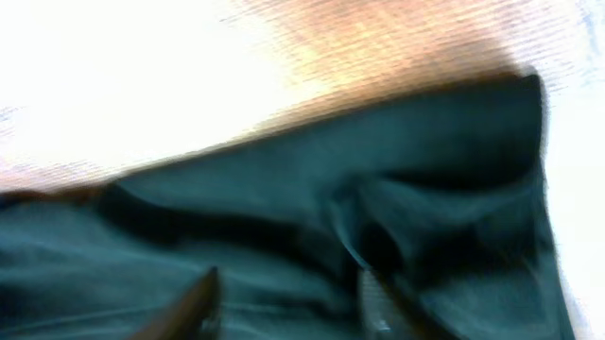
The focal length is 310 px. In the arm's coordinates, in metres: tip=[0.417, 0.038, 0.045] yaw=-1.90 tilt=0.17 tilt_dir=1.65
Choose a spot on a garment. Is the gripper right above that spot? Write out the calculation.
Garment: pixel (393, 189)
Spot straight below the gripper: (316, 199)
Gap right in the image ≈ 0.031 m
Gap up in the image ≈ 0.009 m
Image right, in the arm's axes = (cos(yaw), sin(yaw)) = (cos(-1.90), sin(-1.90)) = (-0.323, -0.946)
Image up, in the arm's axes = (-sin(yaw), cos(yaw)) = (0.946, -0.323)
Move = gap right × image right + gap up × image up = 0.031 × (-0.323, -0.946) + 0.009 × (0.946, -0.323) = (-0.001, -0.032) m
Target = tip + move = (0.417, 0.038) + (-0.001, -0.032) = (0.416, 0.006) m
Distance to move = √((-0.001)² + (-0.032)²) = 0.032 m
Lined up (within 0.02 m)? 0.032 ≥ 0.02, so no
